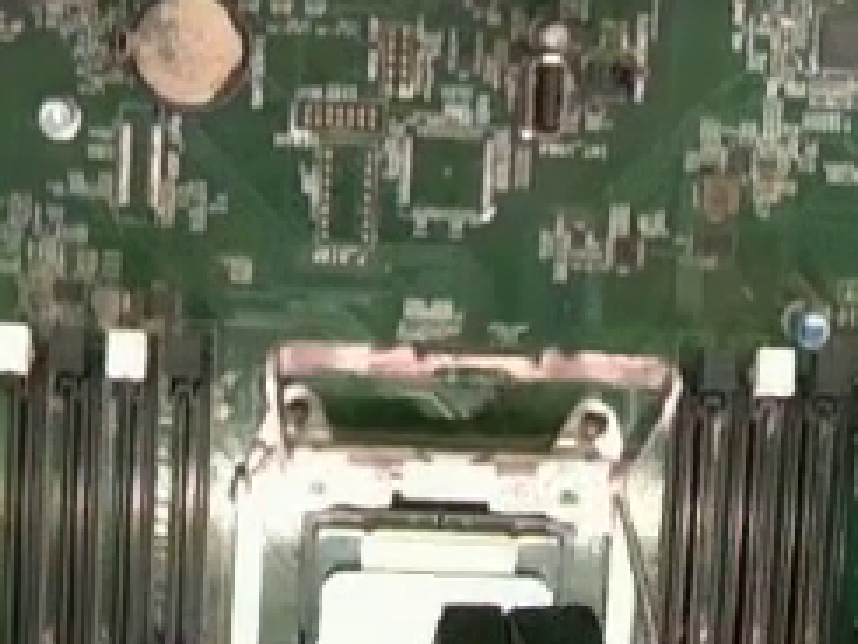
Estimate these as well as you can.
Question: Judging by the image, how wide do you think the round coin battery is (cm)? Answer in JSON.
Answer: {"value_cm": 2.1}

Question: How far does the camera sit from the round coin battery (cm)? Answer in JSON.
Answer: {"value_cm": 25.5}

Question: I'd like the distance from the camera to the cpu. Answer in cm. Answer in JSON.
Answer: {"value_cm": 25.8}

